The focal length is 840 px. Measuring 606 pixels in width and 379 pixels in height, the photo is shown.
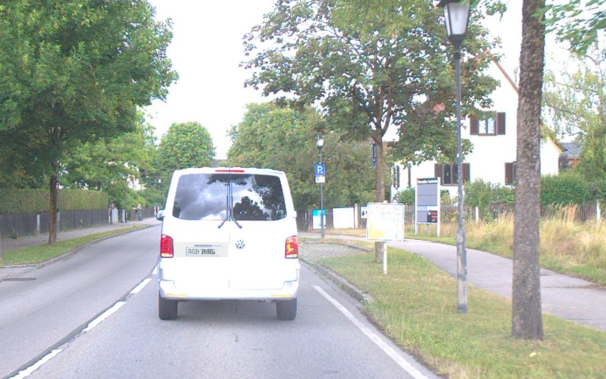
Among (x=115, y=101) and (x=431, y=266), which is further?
(x=115, y=101)

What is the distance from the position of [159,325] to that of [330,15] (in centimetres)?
468

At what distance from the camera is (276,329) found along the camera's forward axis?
10345mm

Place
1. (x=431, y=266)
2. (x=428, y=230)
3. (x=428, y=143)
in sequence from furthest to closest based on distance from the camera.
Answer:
(x=428, y=230), (x=431, y=266), (x=428, y=143)

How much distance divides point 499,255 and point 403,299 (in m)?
11.4

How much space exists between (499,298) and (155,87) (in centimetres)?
1209

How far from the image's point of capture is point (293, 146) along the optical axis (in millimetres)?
44421

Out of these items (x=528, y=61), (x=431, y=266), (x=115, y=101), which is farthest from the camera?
(x=115, y=101)

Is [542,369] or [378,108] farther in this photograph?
[378,108]

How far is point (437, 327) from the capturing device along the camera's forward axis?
32.5ft

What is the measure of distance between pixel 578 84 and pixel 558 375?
3560 cm

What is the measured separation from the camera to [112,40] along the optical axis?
2269cm

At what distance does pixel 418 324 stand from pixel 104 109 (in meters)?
17.5

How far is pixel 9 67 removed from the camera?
1938 centimetres

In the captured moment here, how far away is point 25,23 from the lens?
19.8m

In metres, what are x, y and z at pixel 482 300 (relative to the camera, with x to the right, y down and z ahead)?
(2.78, 1.64, 13.33)

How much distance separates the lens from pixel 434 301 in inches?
506

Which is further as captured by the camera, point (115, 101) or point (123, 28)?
point (115, 101)

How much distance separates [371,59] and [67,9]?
25.7 feet

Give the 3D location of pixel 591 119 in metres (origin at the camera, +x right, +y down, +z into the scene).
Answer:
(13.15, -3.04, 39.59)

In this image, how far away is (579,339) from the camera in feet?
30.6

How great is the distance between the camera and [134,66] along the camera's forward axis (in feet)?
73.2

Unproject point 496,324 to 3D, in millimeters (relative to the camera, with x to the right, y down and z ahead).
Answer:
(2310, 1538, 10242)
